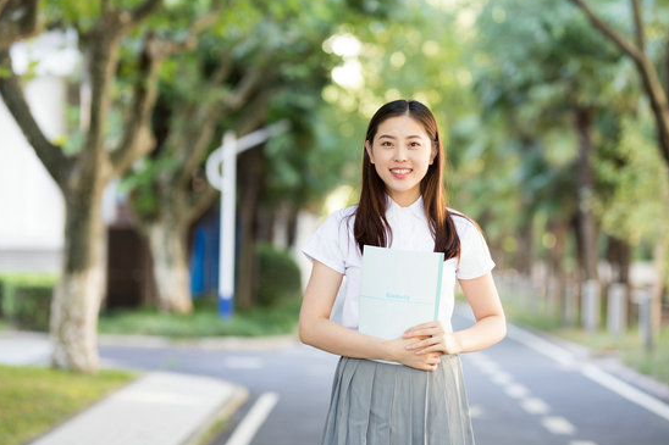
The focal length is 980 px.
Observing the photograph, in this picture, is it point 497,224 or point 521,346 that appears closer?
point 521,346

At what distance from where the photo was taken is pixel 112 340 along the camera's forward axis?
20.0m

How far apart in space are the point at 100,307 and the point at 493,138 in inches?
549

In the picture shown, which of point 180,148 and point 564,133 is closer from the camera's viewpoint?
point 180,148

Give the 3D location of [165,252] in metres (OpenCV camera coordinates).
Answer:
(-3.94, 0.71, 22.94)

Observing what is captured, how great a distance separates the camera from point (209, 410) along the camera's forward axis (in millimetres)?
9880

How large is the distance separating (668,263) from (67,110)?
14168 millimetres

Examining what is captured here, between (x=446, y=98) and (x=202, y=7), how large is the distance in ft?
85.5

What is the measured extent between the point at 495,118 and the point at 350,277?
24.1 meters

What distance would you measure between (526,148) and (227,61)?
11557 millimetres

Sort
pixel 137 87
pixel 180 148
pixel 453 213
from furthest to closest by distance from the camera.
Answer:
pixel 180 148 → pixel 137 87 → pixel 453 213

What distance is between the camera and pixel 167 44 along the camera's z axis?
12.6 metres

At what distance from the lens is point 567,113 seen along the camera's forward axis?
25.6 m

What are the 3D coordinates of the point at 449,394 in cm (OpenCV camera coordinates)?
(37, 55, 315)

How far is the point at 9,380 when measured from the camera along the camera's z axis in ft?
35.1

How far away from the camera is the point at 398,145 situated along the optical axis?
123 inches

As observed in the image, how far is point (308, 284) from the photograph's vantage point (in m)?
3.11

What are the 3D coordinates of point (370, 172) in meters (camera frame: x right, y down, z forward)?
(0.12, -0.17, 3.24)

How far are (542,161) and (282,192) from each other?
24.9ft

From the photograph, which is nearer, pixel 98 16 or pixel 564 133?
pixel 98 16

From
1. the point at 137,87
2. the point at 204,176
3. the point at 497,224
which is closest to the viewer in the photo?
the point at 137,87

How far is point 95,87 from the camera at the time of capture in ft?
38.5

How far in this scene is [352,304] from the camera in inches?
123
